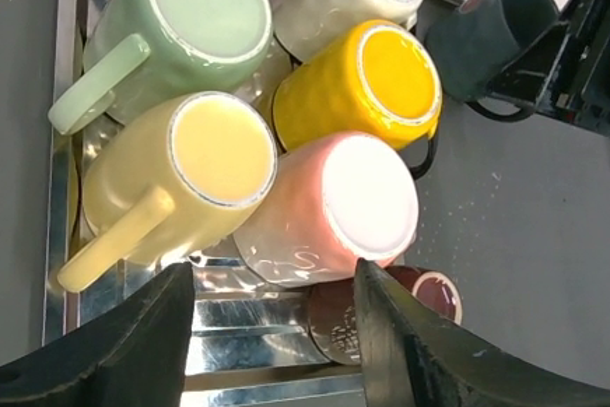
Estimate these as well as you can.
Ignoring sideways offset, the pink mug seen at (340, 203) is ahead of the fingertips along the gripper's axis by 10.9 centimeters.
Ignoring sideways offset, the dark grey mug seen at (472, 44) is ahead of the fingertips along the gripper's axis by 32.0 centimeters.
Ignoring sideways offset, the yellow mug seen at (175, 182) is ahead of the fingertips along the gripper's axis by 7.7 centimeters.
The arm's lateral step to align the jaws with the dark grey mug seen at (472, 44) is 16.7 centimeters to the right.
